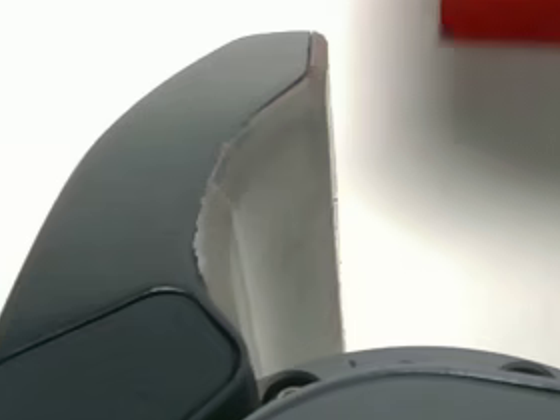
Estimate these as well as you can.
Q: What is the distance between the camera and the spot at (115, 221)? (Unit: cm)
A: 8.5 cm
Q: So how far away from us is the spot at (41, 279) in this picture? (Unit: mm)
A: 80 mm
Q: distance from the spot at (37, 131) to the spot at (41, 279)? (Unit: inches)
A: 7.6 in
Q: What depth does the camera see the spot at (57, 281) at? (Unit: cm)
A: 8.0 cm
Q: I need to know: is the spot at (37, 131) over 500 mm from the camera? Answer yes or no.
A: No
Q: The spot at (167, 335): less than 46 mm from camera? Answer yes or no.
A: No
